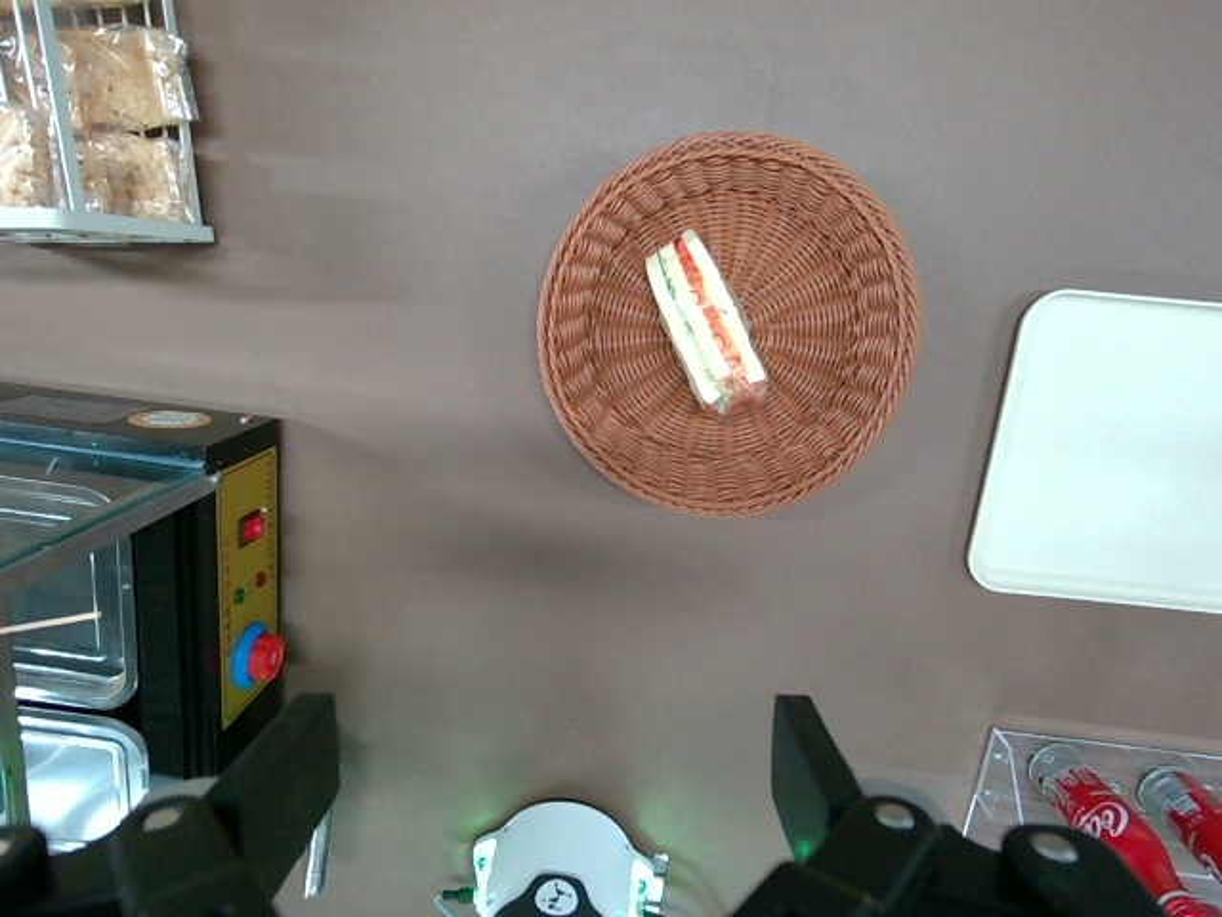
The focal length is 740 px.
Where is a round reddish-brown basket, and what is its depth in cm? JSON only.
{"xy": [594, 390], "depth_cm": 62.6}
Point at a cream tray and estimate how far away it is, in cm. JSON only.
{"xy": [1108, 447], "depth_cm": 63.0}
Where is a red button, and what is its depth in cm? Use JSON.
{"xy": [252, 528], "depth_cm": 63.1}
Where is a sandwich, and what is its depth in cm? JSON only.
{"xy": [707, 325], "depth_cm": 52.8}
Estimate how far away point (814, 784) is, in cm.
11.5
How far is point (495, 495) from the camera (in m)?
0.676
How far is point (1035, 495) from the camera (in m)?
0.645
